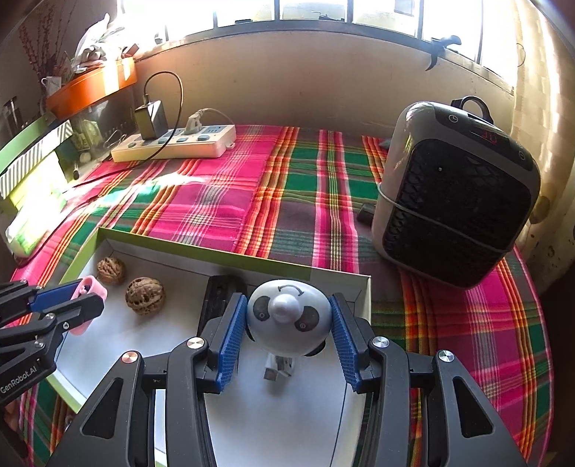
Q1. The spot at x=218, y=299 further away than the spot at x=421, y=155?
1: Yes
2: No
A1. 1

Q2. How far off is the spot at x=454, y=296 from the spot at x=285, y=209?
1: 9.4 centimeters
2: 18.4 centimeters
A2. 2

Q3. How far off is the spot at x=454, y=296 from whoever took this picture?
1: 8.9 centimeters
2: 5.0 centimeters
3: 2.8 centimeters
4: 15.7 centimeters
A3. 4

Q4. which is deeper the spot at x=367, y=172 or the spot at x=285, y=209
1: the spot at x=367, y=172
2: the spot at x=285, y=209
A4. 1

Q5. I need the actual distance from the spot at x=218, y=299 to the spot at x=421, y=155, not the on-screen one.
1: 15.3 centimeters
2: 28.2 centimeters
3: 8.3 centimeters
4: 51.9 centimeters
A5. 1

